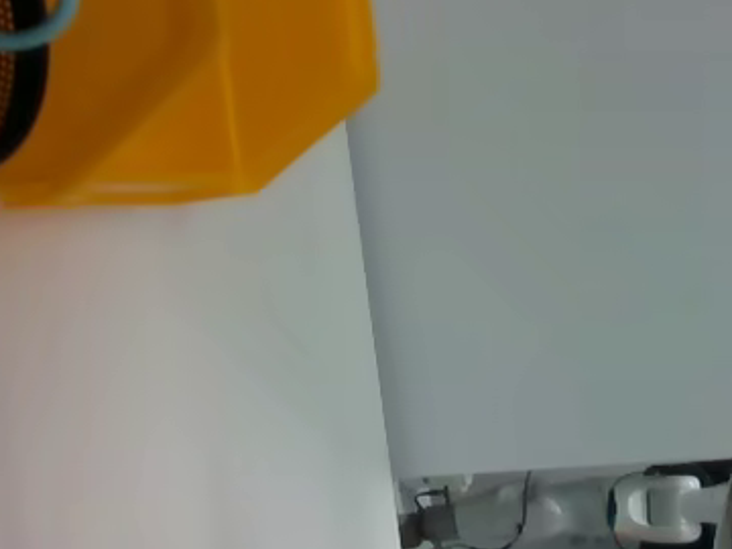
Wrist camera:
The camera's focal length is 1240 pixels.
Operator: From where this photo was taken, how far away is point (377, 511)?
Robot: 76.8 centimetres, roughly.
Operator: From where this photo was taken, how far away is point (513, 521)?
Robot: 186.1 centimetres, roughly.
Operator: From where this photo was taken, how far away is point (588, 234)?
Robot: 76.7 centimetres, roughly.
Operator: From where this photo was taken, how far away is point (586, 106)?
Robot: 76.3 centimetres, roughly.
